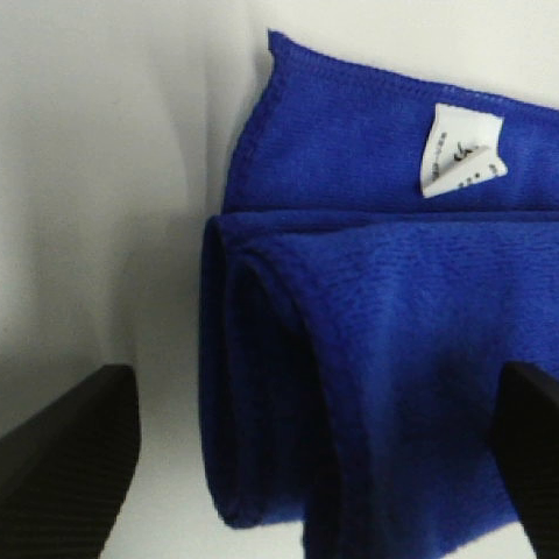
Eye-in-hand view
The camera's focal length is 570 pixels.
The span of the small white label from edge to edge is 2.1 centimetres.
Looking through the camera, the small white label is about 16.6 centimetres away.
